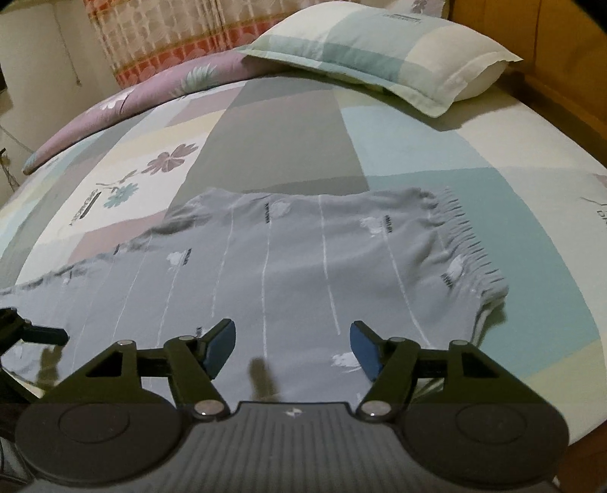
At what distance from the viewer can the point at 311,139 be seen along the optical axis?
38.3cm

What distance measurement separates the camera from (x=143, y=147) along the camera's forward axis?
535mm

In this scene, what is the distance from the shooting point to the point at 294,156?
35.6cm

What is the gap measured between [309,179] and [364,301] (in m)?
0.171

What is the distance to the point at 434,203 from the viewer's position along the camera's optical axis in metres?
0.225

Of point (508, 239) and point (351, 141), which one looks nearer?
point (508, 239)

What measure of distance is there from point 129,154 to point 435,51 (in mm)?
653

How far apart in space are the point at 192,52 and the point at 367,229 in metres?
2.554

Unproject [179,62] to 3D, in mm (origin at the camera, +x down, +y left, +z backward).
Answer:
(-1733, 997, -1868)

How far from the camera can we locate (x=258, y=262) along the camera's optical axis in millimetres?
236

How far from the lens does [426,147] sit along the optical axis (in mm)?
326

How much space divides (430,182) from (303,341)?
218mm

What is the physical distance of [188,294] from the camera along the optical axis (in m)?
0.229

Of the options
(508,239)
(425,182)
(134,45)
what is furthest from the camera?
(134,45)

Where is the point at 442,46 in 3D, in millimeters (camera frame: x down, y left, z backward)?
(-382, -265, -340)

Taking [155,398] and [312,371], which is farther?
[312,371]

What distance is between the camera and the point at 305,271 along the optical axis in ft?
0.726

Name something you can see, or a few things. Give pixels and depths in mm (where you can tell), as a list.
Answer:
- mauve flowered quilt (113, 106): 807 mm
- patterned curtain (159, 34)
- pillow (379, 49): 407 mm
- grey scarf (285, 273): 224 mm
